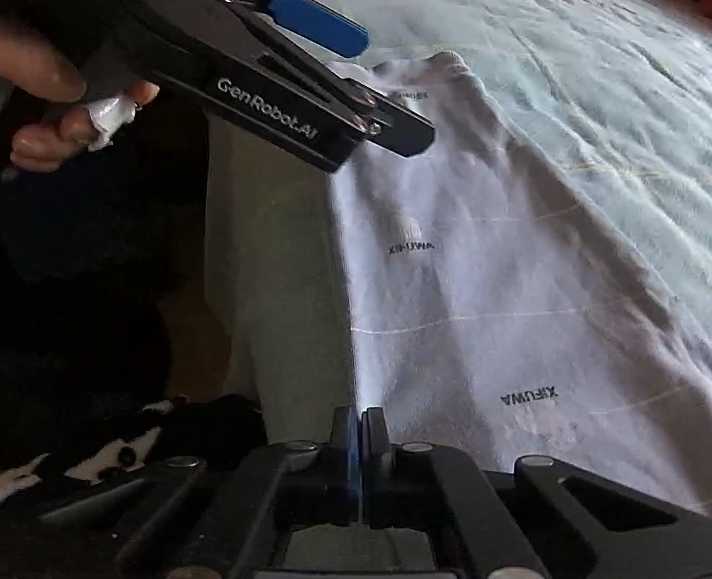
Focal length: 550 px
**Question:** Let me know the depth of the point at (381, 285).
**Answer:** approx. 21.0 cm

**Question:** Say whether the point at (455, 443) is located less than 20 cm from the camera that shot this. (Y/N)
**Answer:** Y

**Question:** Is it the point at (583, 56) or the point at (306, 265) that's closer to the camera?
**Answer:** the point at (306, 265)

